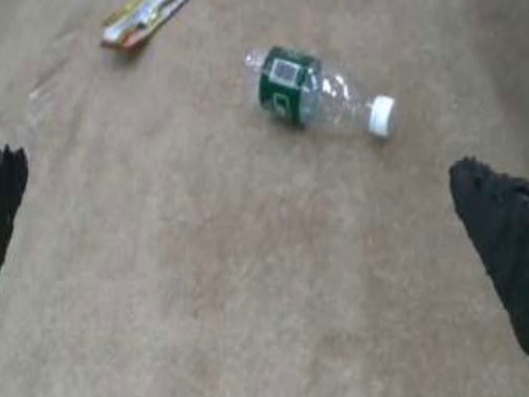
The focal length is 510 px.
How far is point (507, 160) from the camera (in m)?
0.501
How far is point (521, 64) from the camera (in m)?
0.569
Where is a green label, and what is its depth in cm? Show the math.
Location: (286, 67)
Edges: (260, 77), (303, 89)
Size in the image = sqrt((303 - 260)^2 + (89 - 77)^2) = 45 px
Physical size: about 5.1 cm
Distance from the camera = focal length * physical size / size in the image = 510 * 5.1 / 45 = 57.8 cm
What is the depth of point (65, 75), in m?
0.824
